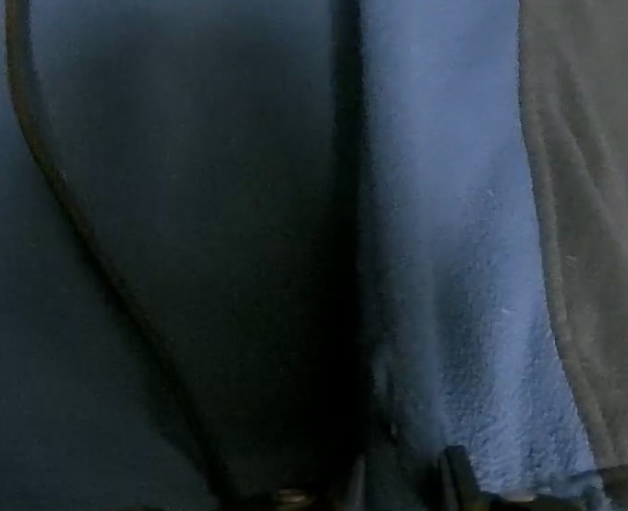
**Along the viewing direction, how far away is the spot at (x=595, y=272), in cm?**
The spot at (x=595, y=272) has a depth from the camera of 23.9 centimetres.

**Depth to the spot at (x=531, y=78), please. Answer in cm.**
The spot at (x=531, y=78) is at a depth of 26.9 centimetres.

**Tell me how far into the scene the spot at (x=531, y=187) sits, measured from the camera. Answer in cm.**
The spot at (x=531, y=187) appears at a camera distance of 24.5 centimetres.

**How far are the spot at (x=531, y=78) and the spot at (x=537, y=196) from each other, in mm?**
The Euclidean distance from the spot at (x=531, y=78) to the spot at (x=537, y=196) measures 58 millimetres.

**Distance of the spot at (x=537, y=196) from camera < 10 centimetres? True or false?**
False

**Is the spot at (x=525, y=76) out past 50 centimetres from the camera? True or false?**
False

